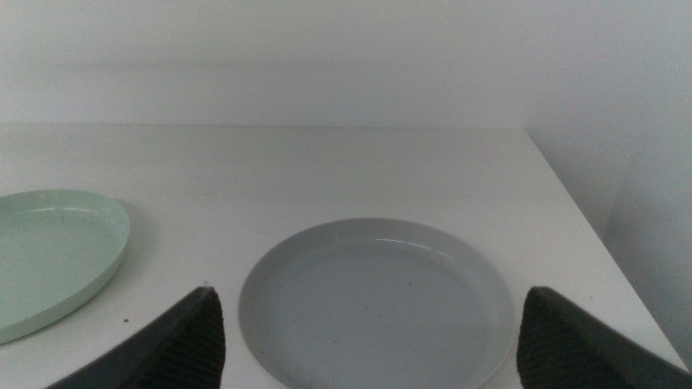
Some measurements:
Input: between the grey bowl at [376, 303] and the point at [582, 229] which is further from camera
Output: The point at [582, 229].
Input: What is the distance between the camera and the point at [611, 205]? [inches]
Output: 26.9 in.
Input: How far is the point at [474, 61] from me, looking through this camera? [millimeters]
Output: 585 mm.
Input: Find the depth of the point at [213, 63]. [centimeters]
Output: 59.8 cm.
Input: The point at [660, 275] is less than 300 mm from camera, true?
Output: No.
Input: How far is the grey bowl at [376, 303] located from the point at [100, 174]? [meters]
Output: 0.334 m.
